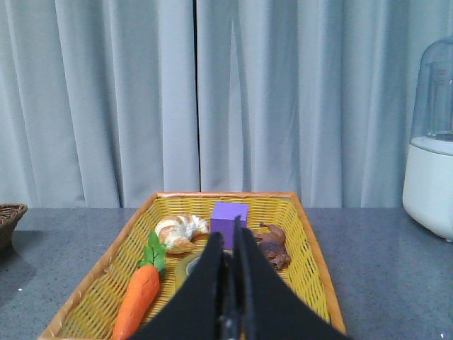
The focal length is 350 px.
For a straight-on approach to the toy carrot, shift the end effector 11.1 centimetres left and 23.9 centimetres down.
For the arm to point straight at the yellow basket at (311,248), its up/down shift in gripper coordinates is 20.7 centimetres down.
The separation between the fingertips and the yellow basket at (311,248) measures 39.0 centimetres.
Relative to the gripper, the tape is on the left.
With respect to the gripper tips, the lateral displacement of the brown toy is 7.1 centimetres right.
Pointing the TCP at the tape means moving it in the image down.
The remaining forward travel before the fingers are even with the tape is 28.4 centimetres.
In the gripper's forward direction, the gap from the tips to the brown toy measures 36.3 centimetres.
